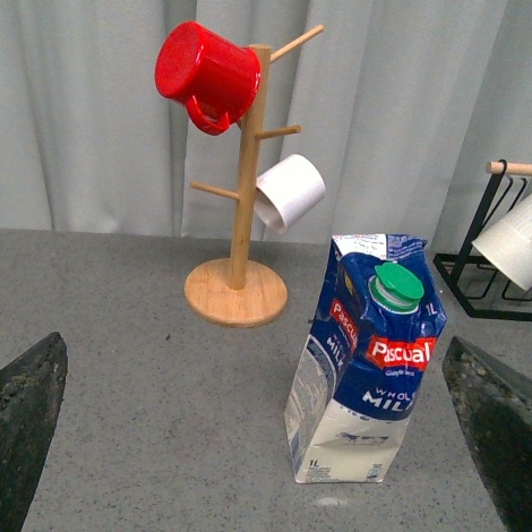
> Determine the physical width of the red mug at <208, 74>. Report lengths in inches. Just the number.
3.7
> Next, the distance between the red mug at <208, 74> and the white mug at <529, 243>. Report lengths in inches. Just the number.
16.0
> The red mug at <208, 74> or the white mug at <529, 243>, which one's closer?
red mug
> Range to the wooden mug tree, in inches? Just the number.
22.5
